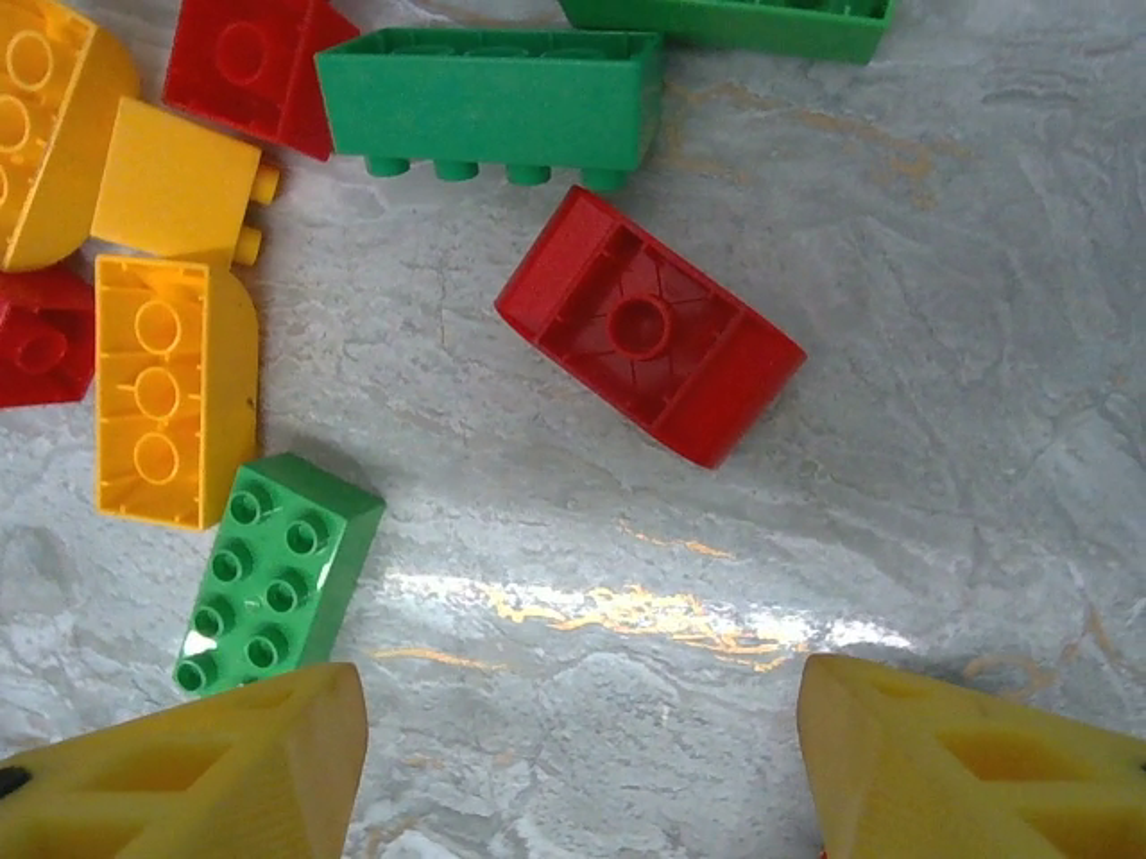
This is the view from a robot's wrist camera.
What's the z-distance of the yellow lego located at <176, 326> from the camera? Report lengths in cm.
16.8 cm
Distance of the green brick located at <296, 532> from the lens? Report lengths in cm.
16.6 cm
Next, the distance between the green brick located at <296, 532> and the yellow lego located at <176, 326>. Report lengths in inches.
2.3 in
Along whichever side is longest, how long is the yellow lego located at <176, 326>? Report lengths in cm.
6.3 cm
